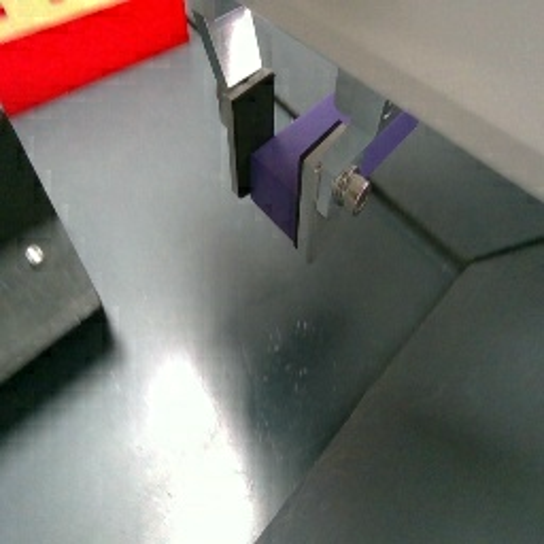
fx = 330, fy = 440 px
[request] Am I right that pixel (370, 213) is closer to the camera than pixel (105, 302), or not?
[reply] nope
[request] Work out how far pixel (307, 92) is from the camera's viewpoint. Tell me briefly.
[reply] Looks like 0.302m.
[request] How much distance separates the camera from pixel (149, 100)? Tell me briefly.
[reply] Around 0.327m.
[request] Can you measure pixel (30, 154) to pixel (105, 302)? Tell me briefly.
[reply] Straight line: 0.152m.
